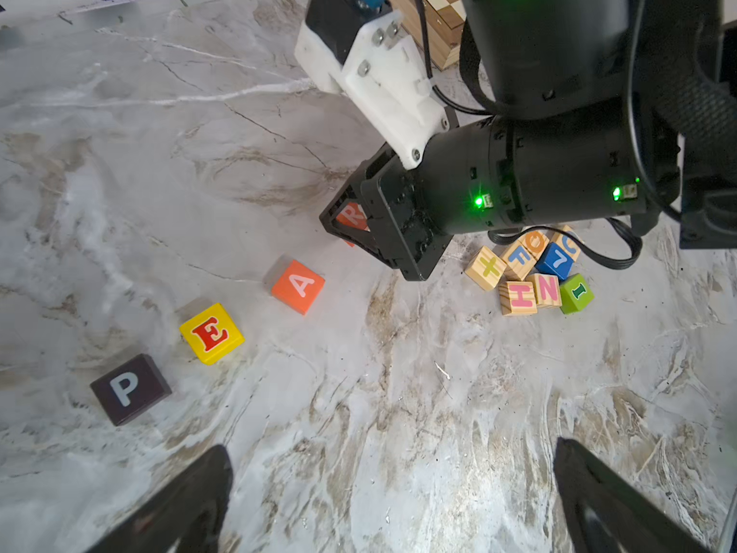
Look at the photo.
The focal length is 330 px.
- Is 9 centimetres more than the distance from the fingertips to the block located at 209,332?
- No.
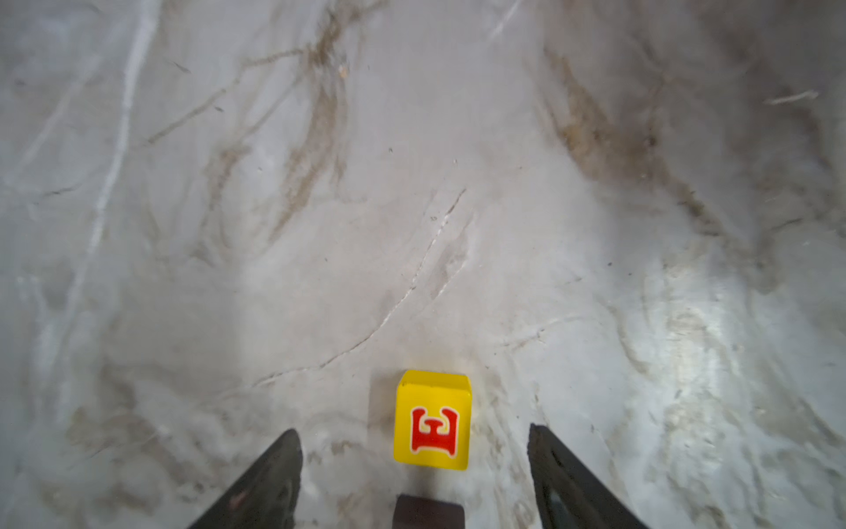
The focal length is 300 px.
- Is 3 centimetres more than the distance from the fingertips to the block located at 433,395?
- Yes.
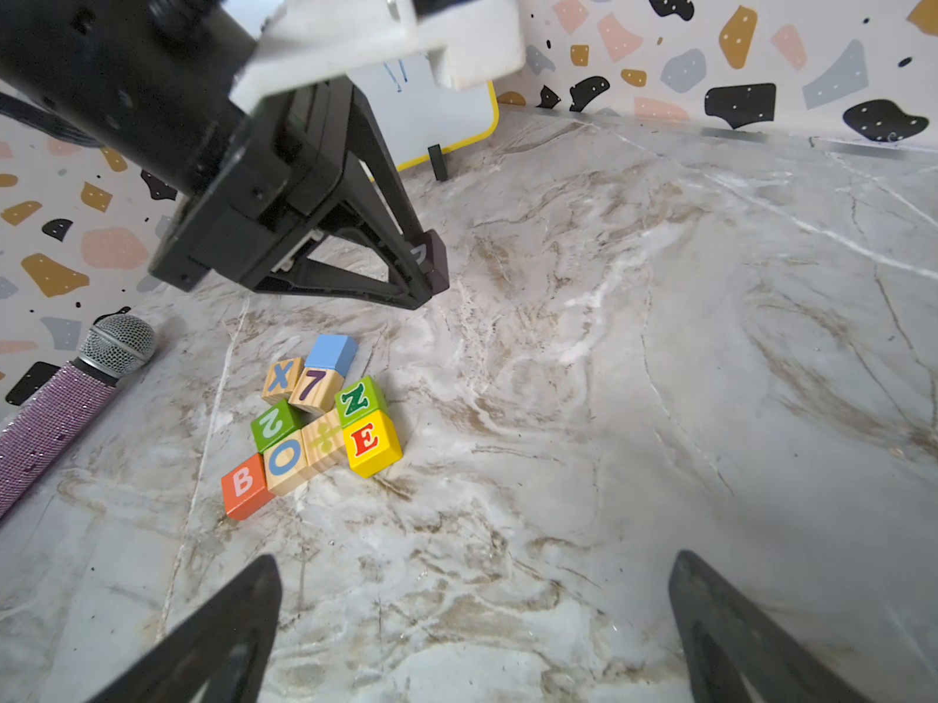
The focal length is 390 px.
- Is 100 centimetres more than the distance from the fingertips to the microphone located at 64,406?
- Yes.
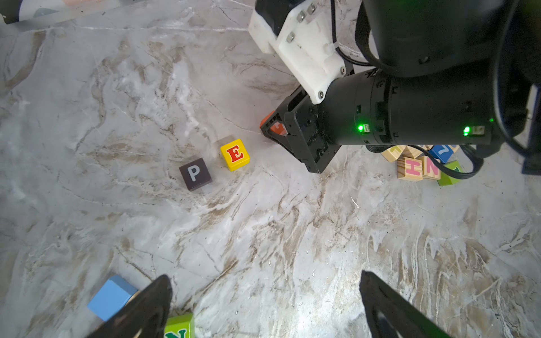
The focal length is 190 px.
- Is 40 centimetres more than the distance from the fingertips to the block located at 194,171?
- Yes.
